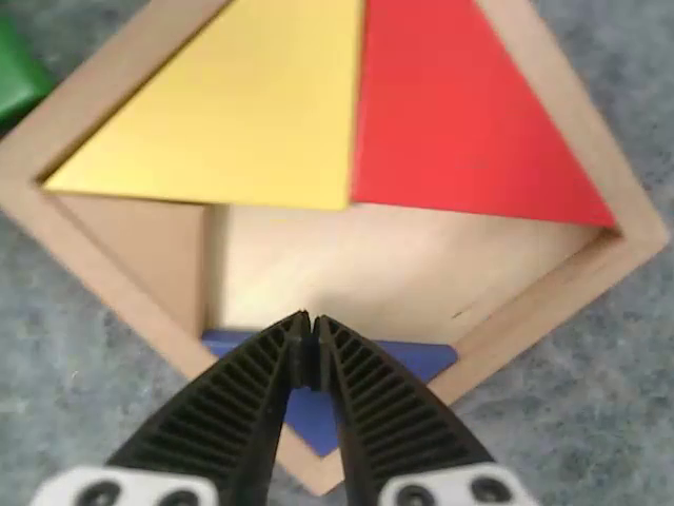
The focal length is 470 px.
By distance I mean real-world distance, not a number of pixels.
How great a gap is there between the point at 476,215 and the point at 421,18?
4.9 cm

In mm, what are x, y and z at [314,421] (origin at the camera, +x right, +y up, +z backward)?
(-9, -46, -131)

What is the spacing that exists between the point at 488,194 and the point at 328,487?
3.64 inches

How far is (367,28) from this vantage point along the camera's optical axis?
0.344 feet

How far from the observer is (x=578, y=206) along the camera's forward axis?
0.120 metres

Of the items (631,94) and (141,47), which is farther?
(631,94)

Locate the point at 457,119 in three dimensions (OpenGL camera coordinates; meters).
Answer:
(0.026, 0.032, -0.112)

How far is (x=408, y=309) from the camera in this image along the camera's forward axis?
5.08 inches

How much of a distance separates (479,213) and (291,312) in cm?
5.5

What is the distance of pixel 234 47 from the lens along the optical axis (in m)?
0.103

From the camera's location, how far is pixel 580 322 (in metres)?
0.138

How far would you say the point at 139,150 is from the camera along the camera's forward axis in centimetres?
10.6

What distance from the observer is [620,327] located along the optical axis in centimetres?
14.0

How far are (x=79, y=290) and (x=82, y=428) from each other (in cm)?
4.2

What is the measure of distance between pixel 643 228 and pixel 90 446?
16.2 centimetres

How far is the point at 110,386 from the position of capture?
0.432 feet

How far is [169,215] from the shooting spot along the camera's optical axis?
0.113 meters

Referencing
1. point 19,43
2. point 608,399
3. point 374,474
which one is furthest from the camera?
point 608,399

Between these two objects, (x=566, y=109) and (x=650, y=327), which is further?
(x=650, y=327)

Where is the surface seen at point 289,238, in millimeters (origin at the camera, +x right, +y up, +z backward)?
(-15, 4, -119)

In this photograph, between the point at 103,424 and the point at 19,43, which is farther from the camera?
the point at 103,424

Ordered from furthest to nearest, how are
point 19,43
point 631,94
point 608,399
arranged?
point 608,399, point 631,94, point 19,43

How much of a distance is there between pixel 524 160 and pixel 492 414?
0.076m
